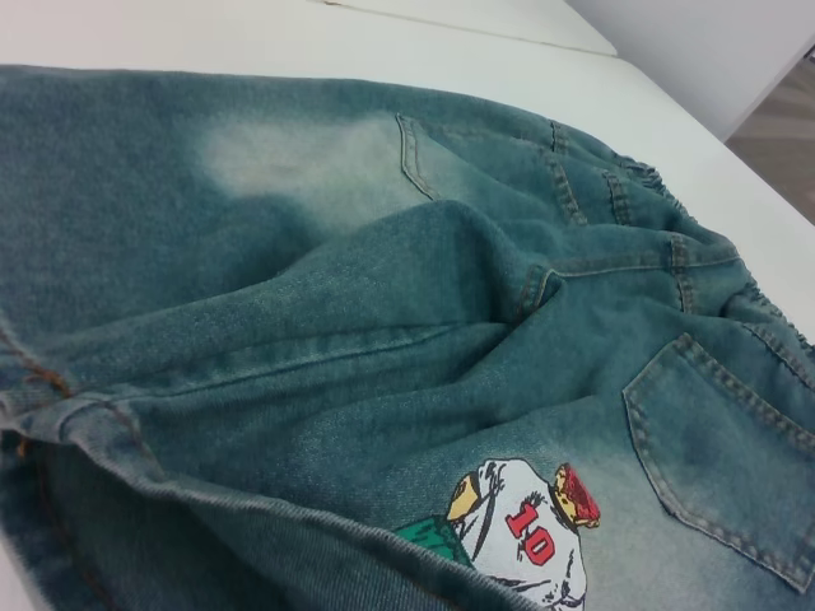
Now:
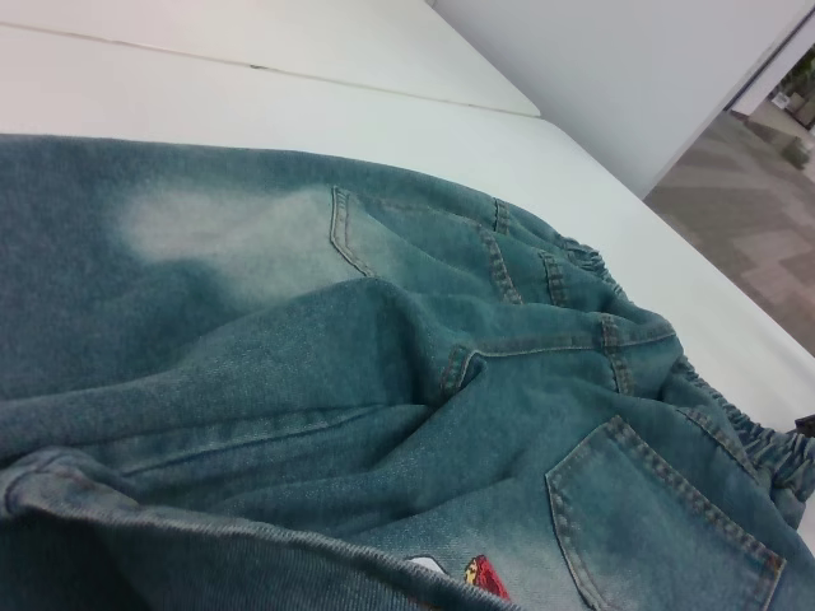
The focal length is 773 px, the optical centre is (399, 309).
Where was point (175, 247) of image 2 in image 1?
[254, 176]
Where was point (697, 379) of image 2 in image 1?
[761, 297]
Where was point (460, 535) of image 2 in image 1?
[546, 443]
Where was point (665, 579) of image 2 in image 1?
[741, 487]
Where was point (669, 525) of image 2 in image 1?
[742, 437]
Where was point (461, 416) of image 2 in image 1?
[540, 333]
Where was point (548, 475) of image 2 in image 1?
[625, 391]
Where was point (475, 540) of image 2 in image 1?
[558, 450]
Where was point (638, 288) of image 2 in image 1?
[698, 211]
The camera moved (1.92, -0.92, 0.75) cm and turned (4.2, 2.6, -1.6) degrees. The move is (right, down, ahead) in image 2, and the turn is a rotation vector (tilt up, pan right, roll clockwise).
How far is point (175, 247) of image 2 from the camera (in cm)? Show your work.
Match in image 1: (254, 176)
Lens distortion: small
Without the rotation = (254, 176) rotated by (-4.2, -2.6, 1.6) degrees = (222, 228)
Disparity in x = 222 - 175 = 47 px
Pixels from centre = 222 - 399 = -177 px
Depth = (focal length × move right - pixels from centre × move ahead) / disparity = (773 × 1.92 - (-177) × 0.75) / 47 = (1484.16 - (-132.75)) / 47 = 1616.91 / 47 = 34.4 cm
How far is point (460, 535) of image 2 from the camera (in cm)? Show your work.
Match in image 1: (546, 443)
Lens distortion: small
Without the rotation = (546, 443) rotated by (-4.2, -2.6, 1.6) degrees = (507, 505)
Disparity in x = 507 - 460 = 47 px
Pixels from centre = 507 - 399 = 108 px
Depth = (focal length × move right - pixels from centre × move ahead) / disparity = (773 × 1.92 - 108 × 0.75) / 47 = (1484.16 - 81) / 47 = 1403.16 / 47 = 29.9 cm
